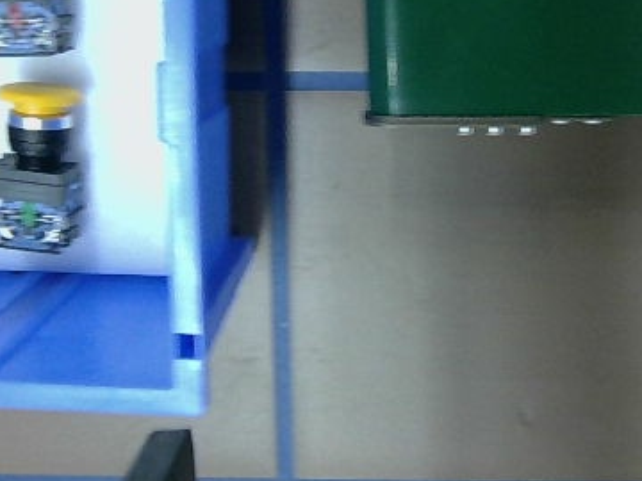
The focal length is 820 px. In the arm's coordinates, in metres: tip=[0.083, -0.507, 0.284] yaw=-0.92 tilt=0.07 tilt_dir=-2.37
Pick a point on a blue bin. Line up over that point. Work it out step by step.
Blue bin: at (193, 253)
Going straight down, the gripper lands at: (408, 162)
Offset right in the picture ~ -0.090 m
Offset up in the picture ~ -0.014 m
Picture right, in the arm's axes = (cos(yaw), sin(yaw)) = (cos(-0.92), sin(-0.92)) = (0.606, -0.796)
Picture up, in the arm's axes = (-sin(yaw), cos(yaw)) = (0.796, 0.606)
Move = offset right * picture right + offset up * picture up = -0.090 * (0.606, -0.796) + (-0.014) * (0.796, 0.606) = (-0.066, 0.063) m
Goal = tip + move = (0.083, -0.507) + (-0.066, 0.063) = (0.017, -0.444) m
Length of the move = sqrt((-0.066)**2 + 0.063**2) = 0.091 m
Already lined up (within 0.02 m)? 0.091 >= 0.02, so no
